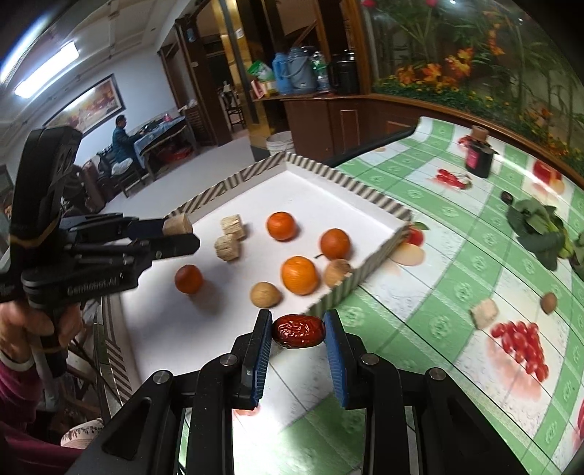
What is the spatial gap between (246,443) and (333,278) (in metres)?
0.152

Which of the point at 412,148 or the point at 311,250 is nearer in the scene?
the point at 311,250

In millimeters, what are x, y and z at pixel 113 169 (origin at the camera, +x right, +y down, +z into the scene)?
(-2780, -1394, 2427)

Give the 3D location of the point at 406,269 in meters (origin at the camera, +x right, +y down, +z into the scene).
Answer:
(0.111, 0.010, 0.203)

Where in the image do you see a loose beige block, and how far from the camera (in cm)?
[483,312], 13.3 cm

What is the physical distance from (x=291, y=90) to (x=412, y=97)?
79.8 cm

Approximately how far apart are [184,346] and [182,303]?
4.9 centimetres

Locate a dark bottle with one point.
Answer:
[478,154]

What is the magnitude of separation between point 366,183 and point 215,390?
328mm

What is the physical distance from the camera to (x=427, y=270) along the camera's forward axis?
196 mm

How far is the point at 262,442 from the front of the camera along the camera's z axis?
0.406 ft

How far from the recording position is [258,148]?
6.956 feet

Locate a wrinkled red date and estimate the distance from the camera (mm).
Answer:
(298, 330), 112 mm

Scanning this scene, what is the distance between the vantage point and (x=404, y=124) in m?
0.982

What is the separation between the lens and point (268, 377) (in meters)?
0.159

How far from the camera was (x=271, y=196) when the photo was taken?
1.007 feet

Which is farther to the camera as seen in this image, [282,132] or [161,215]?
[161,215]

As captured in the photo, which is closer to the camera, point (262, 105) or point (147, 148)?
point (262, 105)

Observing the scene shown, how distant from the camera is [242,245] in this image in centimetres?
25.4

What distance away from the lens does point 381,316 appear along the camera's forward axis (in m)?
0.177

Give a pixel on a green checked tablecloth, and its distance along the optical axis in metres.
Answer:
[438, 255], 0.204 metres

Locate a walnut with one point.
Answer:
[548, 302]
